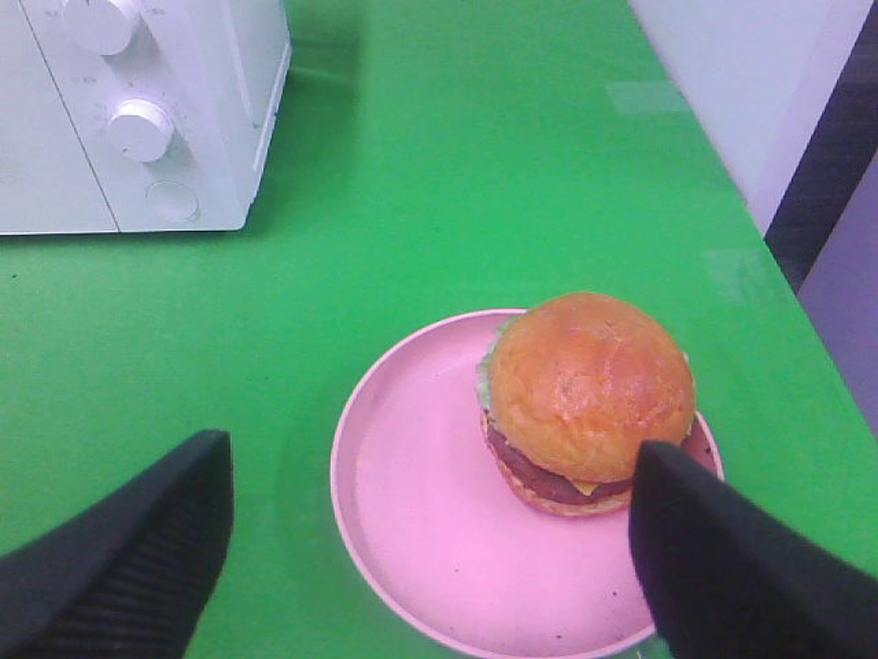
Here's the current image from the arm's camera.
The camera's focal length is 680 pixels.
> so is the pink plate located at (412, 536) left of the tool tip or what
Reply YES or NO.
YES
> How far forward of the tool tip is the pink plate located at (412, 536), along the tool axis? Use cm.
19.3 cm from the fingertips.
